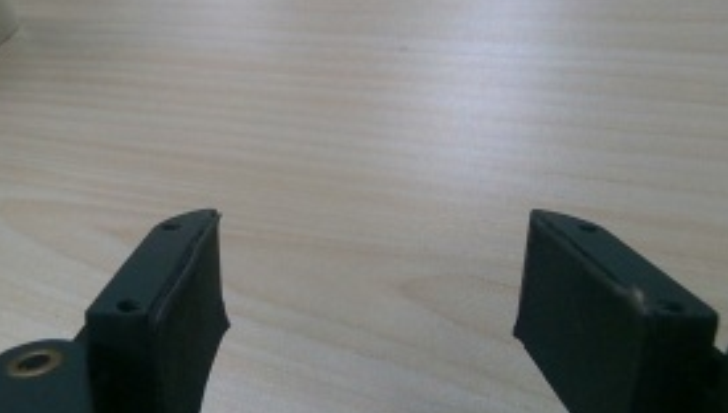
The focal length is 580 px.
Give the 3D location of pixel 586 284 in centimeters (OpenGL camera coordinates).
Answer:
(3.1, -1.1, -8.3)

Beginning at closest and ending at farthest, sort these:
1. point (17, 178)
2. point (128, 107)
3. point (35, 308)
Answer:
point (35, 308), point (17, 178), point (128, 107)

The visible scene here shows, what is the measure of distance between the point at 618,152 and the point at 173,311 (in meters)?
0.157

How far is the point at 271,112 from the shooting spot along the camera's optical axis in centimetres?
22.0

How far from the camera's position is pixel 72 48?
0.274m

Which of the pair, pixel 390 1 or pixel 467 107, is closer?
pixel 467 107

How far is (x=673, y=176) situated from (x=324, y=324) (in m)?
0.112

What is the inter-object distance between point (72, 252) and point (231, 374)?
0.074m

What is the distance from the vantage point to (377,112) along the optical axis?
213 mm

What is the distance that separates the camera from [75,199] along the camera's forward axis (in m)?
0.194

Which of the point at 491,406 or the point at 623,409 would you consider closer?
the point at 623,409

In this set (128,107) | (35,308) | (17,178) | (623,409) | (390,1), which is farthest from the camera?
(390,1)

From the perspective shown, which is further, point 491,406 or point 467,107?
point 467,107

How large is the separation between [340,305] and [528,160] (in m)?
0.079

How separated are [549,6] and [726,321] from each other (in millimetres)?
158

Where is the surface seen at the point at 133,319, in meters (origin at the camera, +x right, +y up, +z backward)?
(-0.027, -0.013, -0.065)

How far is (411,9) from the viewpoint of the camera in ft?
0.864

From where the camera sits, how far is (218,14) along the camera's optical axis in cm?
28.1

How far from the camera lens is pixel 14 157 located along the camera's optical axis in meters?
0.215

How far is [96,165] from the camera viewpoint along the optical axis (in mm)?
207

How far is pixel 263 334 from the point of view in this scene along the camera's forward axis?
150 millimetres

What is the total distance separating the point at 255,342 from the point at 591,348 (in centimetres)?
9.1

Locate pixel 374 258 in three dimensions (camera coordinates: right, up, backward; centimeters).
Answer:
(0.3, -1.5, -16.5)
